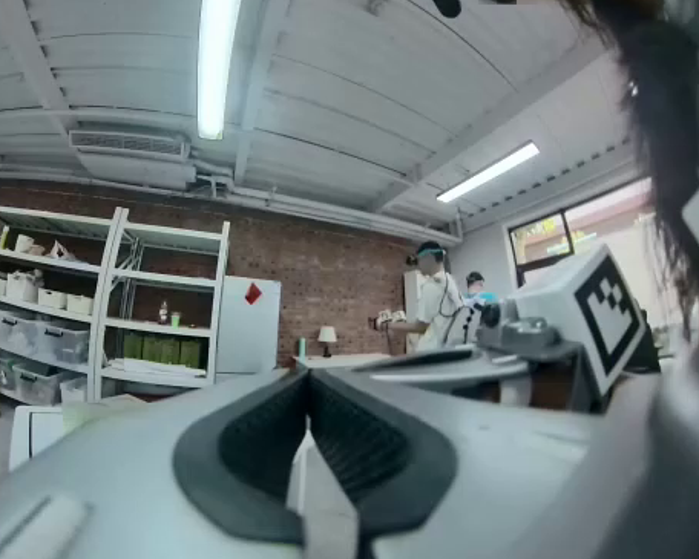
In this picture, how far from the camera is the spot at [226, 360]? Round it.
1.7 m
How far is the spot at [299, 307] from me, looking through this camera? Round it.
2.8 m
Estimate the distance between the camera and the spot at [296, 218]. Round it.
2.9 m
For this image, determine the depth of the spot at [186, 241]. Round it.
1.8 m
